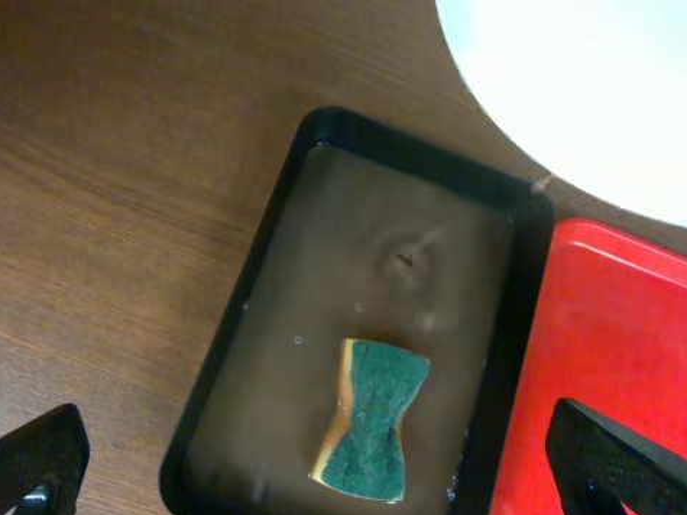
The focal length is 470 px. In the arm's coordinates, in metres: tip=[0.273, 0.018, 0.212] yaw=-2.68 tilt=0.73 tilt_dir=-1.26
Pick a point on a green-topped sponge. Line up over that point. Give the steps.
Green-topped sponge: at (359, 467)
Spot straight below the gripper: (276, 400)
Offset right in the image: about 0.050 m
Offset up in the image: about -0.038 m
Image right, in the arm's axes = (cos(yaw), sin(yaw)) = (cos(-2.68), sin(-2.68)) = (-0.895, -0.445)
Image up, in the arm's axes = (-sin(yaw), cos(yaw)) = (0.445, -0.895)
Move = offset right * image right + offset up * image up = 0.050 * (-0.895, -0.445) + (-0.038) * (0.445, -0.895) = (-0.062, 0.012) m
New position = tip + move = (0.273, 0.018) + (-0.062, 0.012) = (0.211, 0.030) m
Length of the move = sqrt((-0.062)^2 + 0.012^2) = 0.063 m
Lined up before moving (within 0.02 m)? 0.063 >= 0.02, so no
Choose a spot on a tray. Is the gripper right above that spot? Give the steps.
Tray: at (334, 128)
Spot straight below the gripper: (276, 400)
Offset right in the image: about 0.034 m
Offset up in the image: about 0.191 m
Image right, in the arm's axes = (cos(yaw), sin(yaw)) = (cos(-2.68), sin(-2.68)) = (-0.895, -0.445)
Image up, in the arm's axes = (-sin(yaw), cos(yaw)) = (0.445, -0.895)
Move = offset right * image right + offset up * image up = 0.034 * (-0.895, -0.445) + 0.191 * (0.445, -0.895) = (0.055, -0.186) m
New position = tip + move = (0.273, 0.018) + (0.055, -0.186) = (0.328, -0.168) m
Length of the move = sqrt(0.055^2 + (-0.186)^2) = 0.194 m
Lined up (within 0.02 m)? 0.194 >= 0.02, so no
